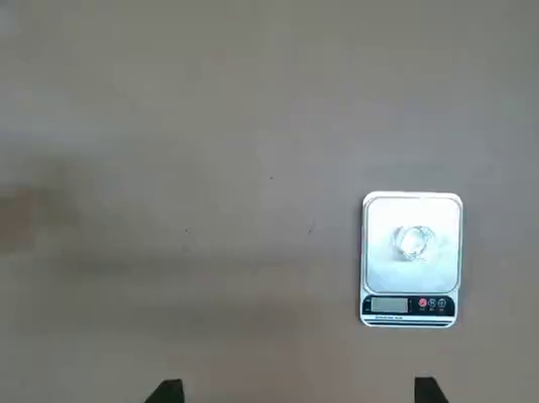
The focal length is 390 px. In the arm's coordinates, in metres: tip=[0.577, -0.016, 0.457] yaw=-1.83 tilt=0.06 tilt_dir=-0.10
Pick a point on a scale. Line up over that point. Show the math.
Scale: at (411, 234)
Where the gripper would land: (322, 261)
Offset right in the image: about 0.128 m
Offset up in the image: about 0.042 m
Image right, in the arm's axes = (cos(yaw), sin(yaw)) = (cos(-1.83), sin(-1.83)) = (-0.256, -0.967)
Image up, in the arm's axes = (-sin(yaw), cos(yaw)) = (0.967, -0.256)
Move = offset right * image right + offset up * image up = 0.128 * (-0.256, -0.967) + 0.042 * (0.967, -0.256) = (0.008, -0.135) m
New position = tip + move = (0.577, -0.016) + (0.008, -0.135) = (0.585, -0.151) m
Length of the move = sqrt(0.008^2 + (-0.135)^2) = 0.135 m
Lined up before the move (within 0.02 m)? 0.135 >= 0.02, so no
